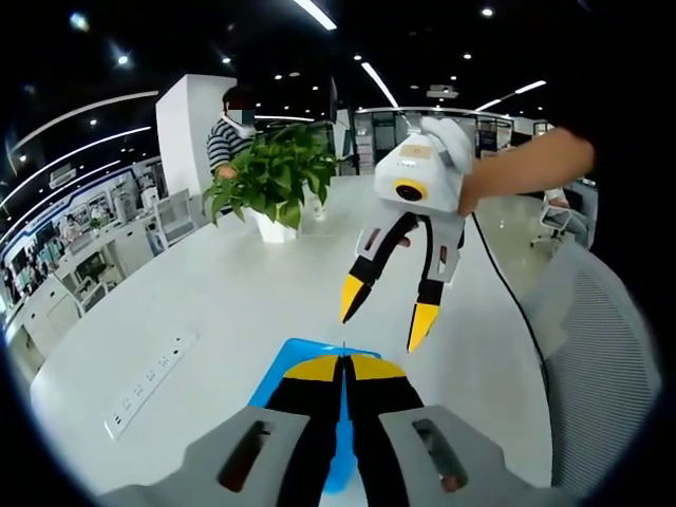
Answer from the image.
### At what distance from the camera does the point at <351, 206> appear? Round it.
Around 93 cm

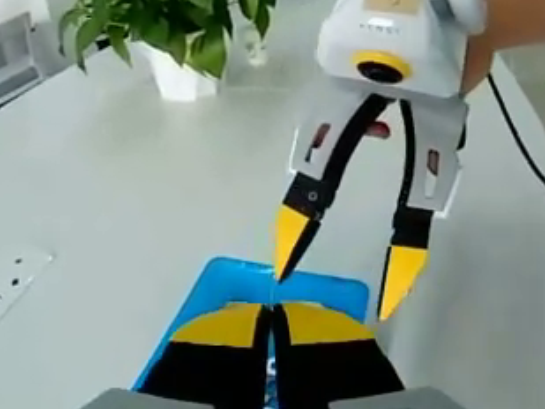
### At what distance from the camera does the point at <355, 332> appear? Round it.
Around 9 cm

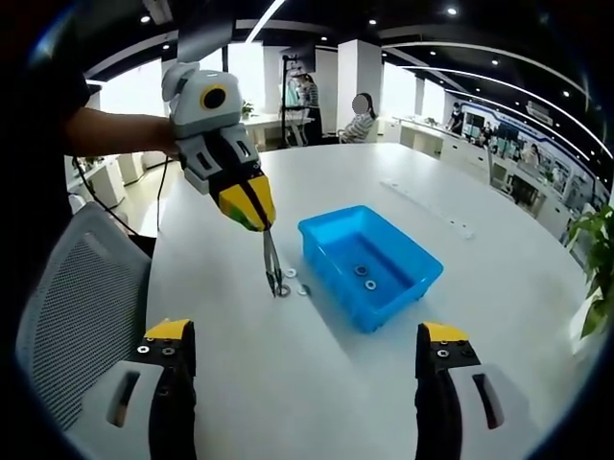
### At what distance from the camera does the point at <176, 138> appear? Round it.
Around 16 cm

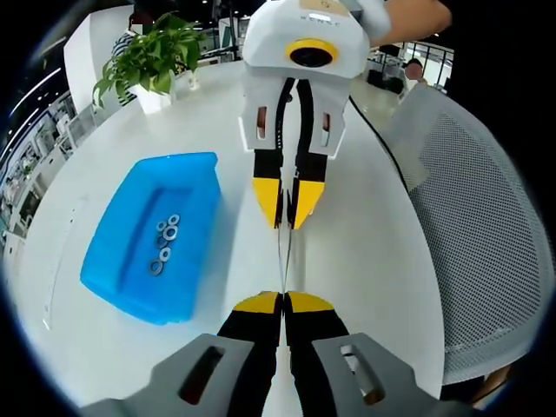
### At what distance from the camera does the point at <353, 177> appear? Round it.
Around 23 cm

